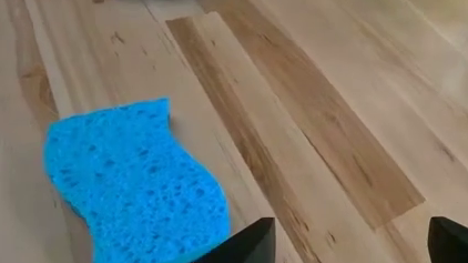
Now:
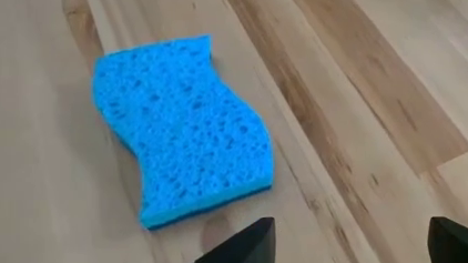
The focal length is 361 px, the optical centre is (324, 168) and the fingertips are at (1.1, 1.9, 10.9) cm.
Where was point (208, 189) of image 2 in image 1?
[162, 256]
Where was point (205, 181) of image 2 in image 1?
[160, 248]
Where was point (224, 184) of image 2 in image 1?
[179, 251]
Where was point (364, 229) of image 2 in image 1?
out of view
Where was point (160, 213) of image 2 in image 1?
out of view
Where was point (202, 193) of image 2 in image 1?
[156, 261]
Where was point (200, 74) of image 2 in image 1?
[157, 138]
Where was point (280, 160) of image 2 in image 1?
[237, 222]
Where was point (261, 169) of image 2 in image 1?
[217, 232]
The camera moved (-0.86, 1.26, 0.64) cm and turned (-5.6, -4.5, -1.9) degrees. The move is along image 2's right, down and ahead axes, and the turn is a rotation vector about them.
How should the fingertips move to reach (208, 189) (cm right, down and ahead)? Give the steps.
Same point in image 1: (162, 256)
Lens distortion: small
Without the rotation = (162, 256) rotated by (5.6, 4.5, 1.9) degrees = (195, 213)
Parallax in y = 213 - 189 = 24 px
Pixels from centre = 213 - 168 = 45 px
Depth = (focal length * move down - pixels from centre * move ahead) / parallax = (361 * 1.26 - 45 * 0.64) / 24 = (454.86 - 28.8) / 24 = 426.06 / 24 = 17.8 cm
Right of the camera = (x - centre x) * depth / focal length = (208 - 324) * 17.8 / 361 = -5.7 cm
Down from the camera = (y - centre y) * depth / focal length = (189 - 168) * 17.8 / 361 = 1.0 cm
From the fingertips = (right, down, depth) - fingertips = (-5.7, 1.0, 17.8) - (1.1, 1.9, 10.9) = (-6.8, -0.9, 6.9) cm
Between the fingers? no
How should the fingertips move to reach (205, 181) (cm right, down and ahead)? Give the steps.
Same point in image 1: (160, 248)
Lens distortion: small
Without the rotation = (160, 248) rotated by (5.6, 4.5, 1.9) degrees = (193, 205)
Parallax in y = 205 - 181 = 24 px
Pixels from centre = 205 - 168 = 37 px
Depth = (focal length * move down - pixels from centre * move ahead) / parallax = (361 * 1.26 - 37 * 0.64) / 24 = (454.86 - 23.68) / 24 = 431.18 / 24 = 18.0 cm
Right of the camera = (x - centre x) * depth / focal length = (205 - 324) * 18.0 / 361 = -5.9 cm
Down from the camera = (y - centre y) * depth / focal length = (181 - 168) * 18.0 / 361 = 0.6 cm
From the fingertips = (right, down, depth) - fingertips = (-5.9, 0.6, 18.0) - (1.1, 1.9, 10.9) = (-7.0, -1.3, 7.1) cm
Between the fingers? no
